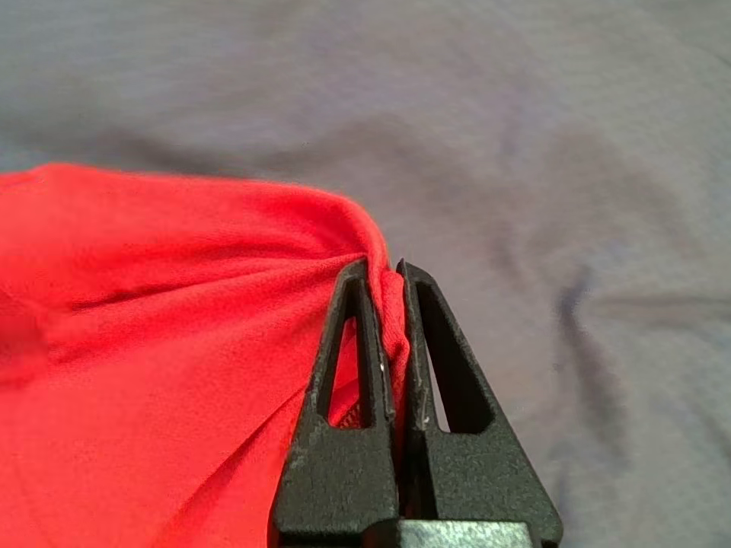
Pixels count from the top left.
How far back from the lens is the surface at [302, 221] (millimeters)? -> 150 mm
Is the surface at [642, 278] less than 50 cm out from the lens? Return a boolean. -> True
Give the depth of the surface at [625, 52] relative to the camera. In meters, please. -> 0.248 m
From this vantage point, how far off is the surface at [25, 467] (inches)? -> 5.2 in
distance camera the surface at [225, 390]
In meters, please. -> 0.140 m
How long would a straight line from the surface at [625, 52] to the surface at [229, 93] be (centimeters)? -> 19.6 cm
